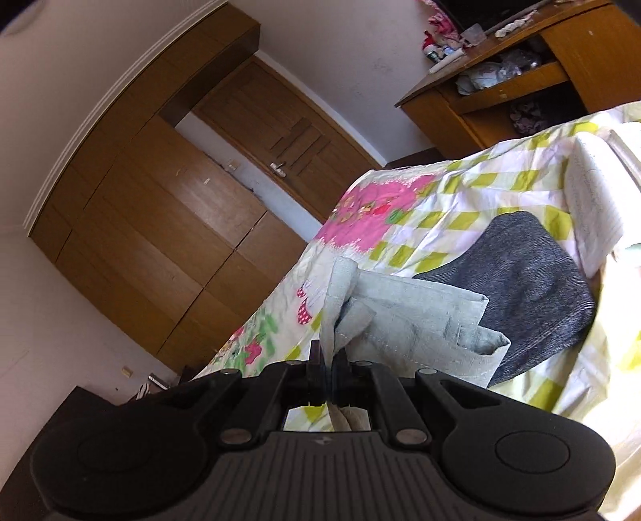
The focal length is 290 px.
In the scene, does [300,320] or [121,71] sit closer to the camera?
[300,320]

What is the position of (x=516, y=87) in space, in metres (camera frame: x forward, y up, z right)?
(0.703, 0.635, 0.650)

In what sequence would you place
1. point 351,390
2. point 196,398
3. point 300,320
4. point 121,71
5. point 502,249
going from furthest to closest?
point 121,71 > point 300,320 > point 502,249 > point 351,390 > point 196,398

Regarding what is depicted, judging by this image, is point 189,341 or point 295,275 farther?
point 189,341

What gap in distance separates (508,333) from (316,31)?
249.6 centimetres

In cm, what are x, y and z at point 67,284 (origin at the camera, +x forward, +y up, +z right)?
(206.6, -7.8, -242.3)

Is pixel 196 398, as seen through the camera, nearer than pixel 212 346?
Yes

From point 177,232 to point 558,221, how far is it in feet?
8.115

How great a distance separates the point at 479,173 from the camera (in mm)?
568

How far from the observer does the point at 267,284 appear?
253.2cm

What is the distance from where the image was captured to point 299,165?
2.898m

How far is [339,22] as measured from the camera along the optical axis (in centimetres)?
154.5

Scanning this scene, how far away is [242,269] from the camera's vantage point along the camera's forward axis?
2.455m

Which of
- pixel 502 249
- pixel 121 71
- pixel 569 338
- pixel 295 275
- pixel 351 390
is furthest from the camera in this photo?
pixel 121 71

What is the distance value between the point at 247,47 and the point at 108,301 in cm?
280.5

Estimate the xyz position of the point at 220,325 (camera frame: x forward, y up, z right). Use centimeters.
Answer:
(249.9, -43.3, -89.4)

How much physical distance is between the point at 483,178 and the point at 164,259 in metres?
2.395

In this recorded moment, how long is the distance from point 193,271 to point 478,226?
2306 millimetres

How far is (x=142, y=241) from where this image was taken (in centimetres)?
218.5

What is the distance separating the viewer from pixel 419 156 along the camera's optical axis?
245.7 centimetres

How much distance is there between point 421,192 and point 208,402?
81.1cm

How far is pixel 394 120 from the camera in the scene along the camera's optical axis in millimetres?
2292

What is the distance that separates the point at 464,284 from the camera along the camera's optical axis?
1.226 ft
